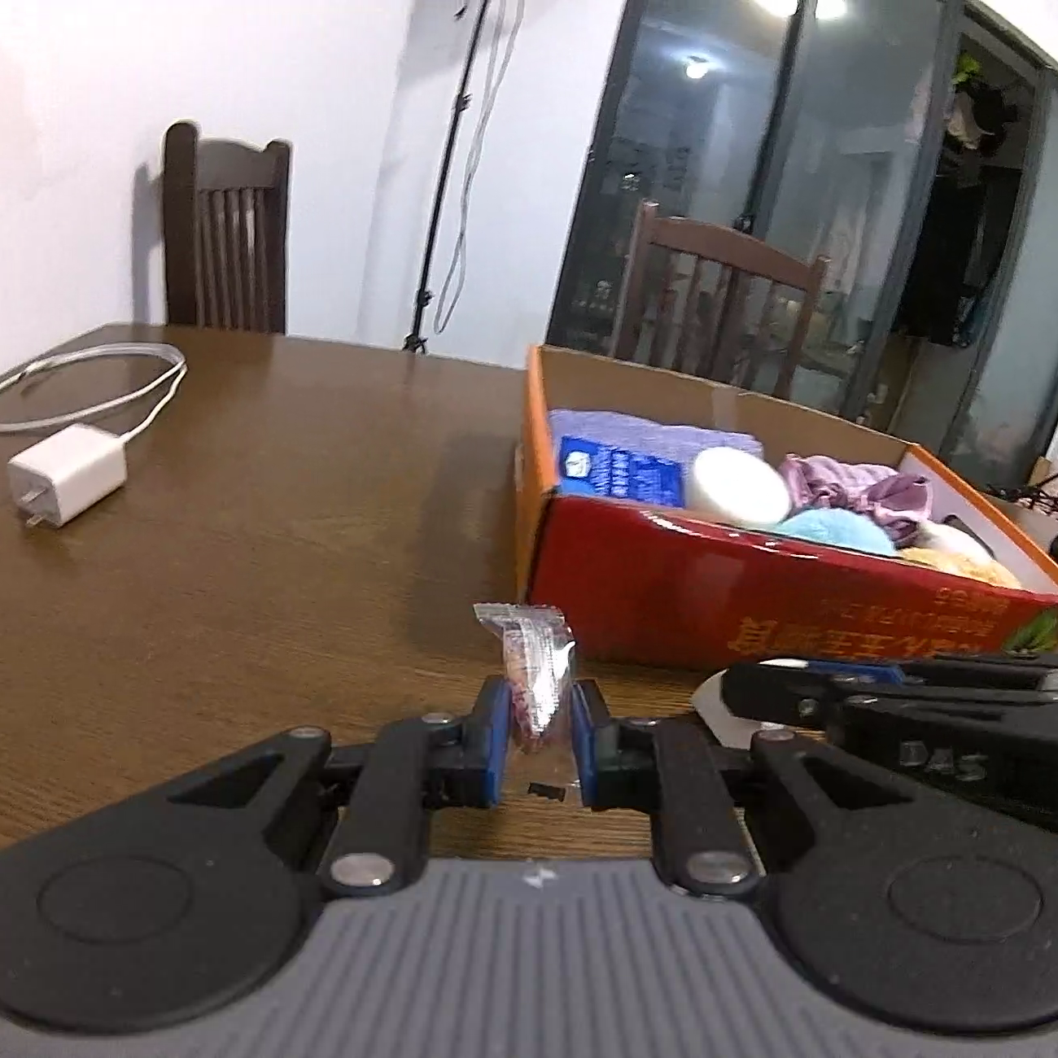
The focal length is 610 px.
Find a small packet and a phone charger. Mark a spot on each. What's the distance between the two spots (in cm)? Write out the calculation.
Small packet: at (538, 644), depth ~ 16.0 cm
Phone charger: at (72, 468), depth ~ 23.0 cm
Gap in the image plane ~ 23.7 cm
Depth gap = 23.0 - 16.0 = 7.0 cm
Total distance = sqrt(gap in the image plane**2 + depth gap**2) = sqrt(23.7**2 + 7.0**2) = 24.7 cm
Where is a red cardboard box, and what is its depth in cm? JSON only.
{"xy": [651, 585], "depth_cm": 22.1}
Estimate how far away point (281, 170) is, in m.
0.78
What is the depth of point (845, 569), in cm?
22.0
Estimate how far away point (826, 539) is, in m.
0.29
